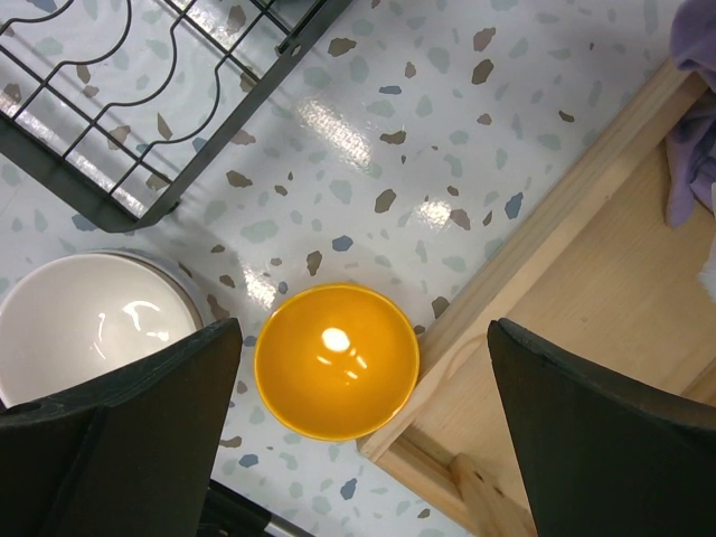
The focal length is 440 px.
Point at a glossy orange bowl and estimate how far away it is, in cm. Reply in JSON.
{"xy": [336, 360], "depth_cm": 32.9}
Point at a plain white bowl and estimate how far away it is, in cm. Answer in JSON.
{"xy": [90, 319], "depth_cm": 29.2}
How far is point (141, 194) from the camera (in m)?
0.315
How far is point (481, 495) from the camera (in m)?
0.331
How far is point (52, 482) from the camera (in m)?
0.063
